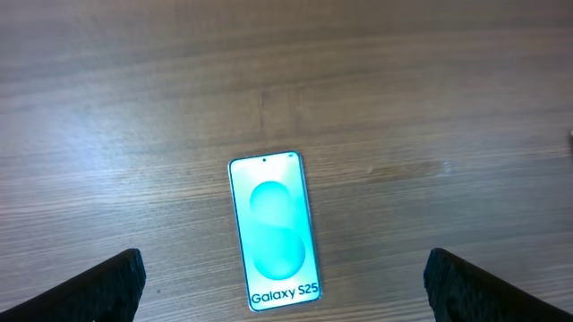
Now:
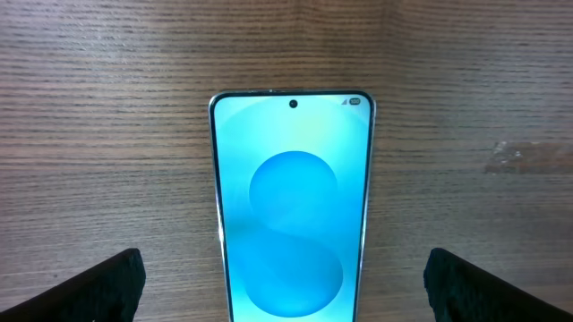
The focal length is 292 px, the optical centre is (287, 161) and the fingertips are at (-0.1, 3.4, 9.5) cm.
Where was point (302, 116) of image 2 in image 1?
[269, 165]
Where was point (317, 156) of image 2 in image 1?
[279, 182]
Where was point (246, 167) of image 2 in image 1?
[247, 192]
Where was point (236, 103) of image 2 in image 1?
[240, 162]
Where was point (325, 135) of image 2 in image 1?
[280, 172]
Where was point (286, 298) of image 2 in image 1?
[277, 266]
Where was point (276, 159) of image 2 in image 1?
[260, 186]
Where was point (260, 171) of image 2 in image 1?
[253, 193]
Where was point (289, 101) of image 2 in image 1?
[262, 159]
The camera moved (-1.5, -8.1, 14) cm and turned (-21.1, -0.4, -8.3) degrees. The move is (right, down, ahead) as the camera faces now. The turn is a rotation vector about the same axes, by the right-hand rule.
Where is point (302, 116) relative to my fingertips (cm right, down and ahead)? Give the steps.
Same point in image 1: (269, 165)
Lens distortion: small
Corrected for the turn = (269, 165) rotated by (21.1, 0.4, 8.3) degrees = (278, 51)
Disparity in y = 51 - 116 = -65 px
Pixels from centre = 51 - 161 = -110 px
Depth = (focal length × move down - pixels from centre × move ahead) / disparity = (292 × (-8.1) - (-110) × 14) / (-65) = (-2365.2 - (-1540)) / (-65) = -825.2 / (-65) = 12.7 cm
Right of the camera = (x - centre x) × depth / focal length = (302 - 287) × 12.7 / 292 = 0.7 cm
Down from the camera = (y - centre y) × depth / focal length = (116 - 161) × 12.7 / 292 = -2.0 cm
From the fingertips = (right, down, depth) - fingertips = (0.7, -2.0, 12.7) - (-0.1, 3.4, 9.5) = (0.8, -5.4, 3.2) cm
Between the fingers? no
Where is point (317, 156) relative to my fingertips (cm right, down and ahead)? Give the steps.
Same point in image 1: (279, 182)
Lens distortion: small
Corrected for the turn = (279, 182) rotated by (21.1, 0.4, 8.3) degrees = (286, 71)
Disparity in y = 71 - 156 = -85 px
Pixels from centre = 71 - 161 = -90 px
Depth = (focal length × move down - pixels from centre × move ahead) / disparity = (292 × (-8.1) - (-90) × 14) / (-85) = (-2365.2 - (-1260)) / (-85) = -1105.2 / (-85) = 13.0 cm
Right of the camera = (x - centre x) × depth / focal length = (317 - 287) × 13.0 / 292 = 1.3 cm
Down from the camera = (y - centre y) × depth / focal length = (156 - 161) × 13.0 / 292 = -0.2 cm
From the fingertips = (right, down, depth) - fingertips = (1.3, -0.2, 13.0) - (-0.1, 3.4, 9.5) = (1.4, -3.6, 3.5) cm
Between the fingers? no
